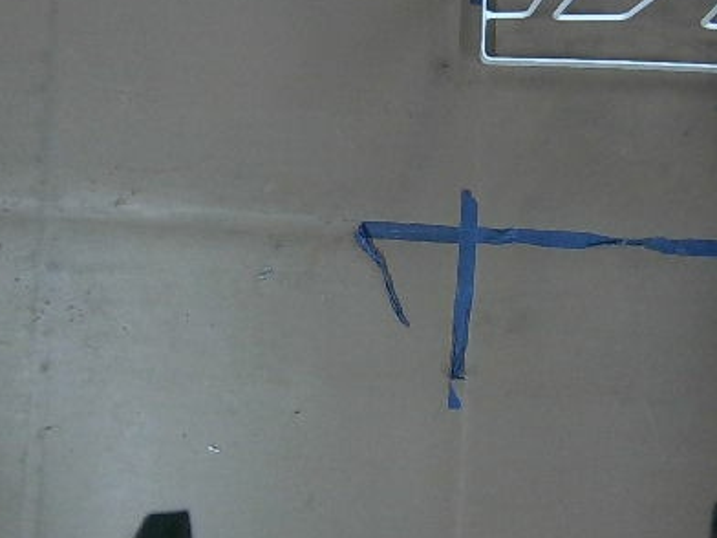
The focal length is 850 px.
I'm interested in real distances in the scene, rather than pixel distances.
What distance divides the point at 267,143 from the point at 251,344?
0.388 feet

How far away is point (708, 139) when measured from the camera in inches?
19.05

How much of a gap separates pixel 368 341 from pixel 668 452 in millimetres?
185

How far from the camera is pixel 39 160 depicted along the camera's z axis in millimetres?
506

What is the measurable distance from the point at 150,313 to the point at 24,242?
0.086m

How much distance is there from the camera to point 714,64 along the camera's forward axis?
0.482 m

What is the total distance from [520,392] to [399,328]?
0.079 meters

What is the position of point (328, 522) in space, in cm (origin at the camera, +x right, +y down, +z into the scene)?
(-1.7, 14.7, 50.5)

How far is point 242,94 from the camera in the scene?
1.633 ft

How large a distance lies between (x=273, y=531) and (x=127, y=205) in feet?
0.686

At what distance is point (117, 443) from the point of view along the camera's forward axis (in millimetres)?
511

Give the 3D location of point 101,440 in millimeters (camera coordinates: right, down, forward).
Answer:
(-151, 100, 511)

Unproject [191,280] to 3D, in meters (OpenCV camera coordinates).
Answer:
(-0.098, 0.007, 0.504)

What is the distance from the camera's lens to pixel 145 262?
0.505 meters

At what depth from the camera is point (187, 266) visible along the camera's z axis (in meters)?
0.504

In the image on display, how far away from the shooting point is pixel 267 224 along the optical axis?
1.641 feet

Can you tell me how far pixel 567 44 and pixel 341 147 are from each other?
14.5 centimetres

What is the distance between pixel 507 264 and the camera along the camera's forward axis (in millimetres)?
493
